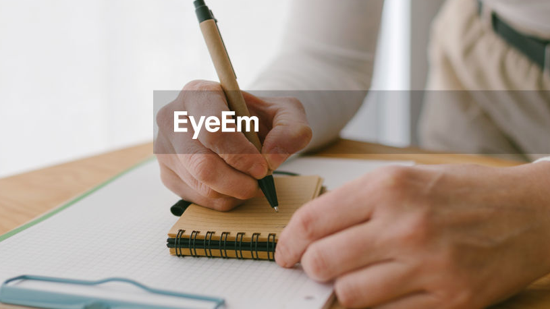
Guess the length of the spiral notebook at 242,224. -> About 3.4 in.
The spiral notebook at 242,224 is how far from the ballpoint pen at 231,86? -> About 3.2 in.
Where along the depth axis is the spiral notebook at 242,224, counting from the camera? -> About 16.9 in.
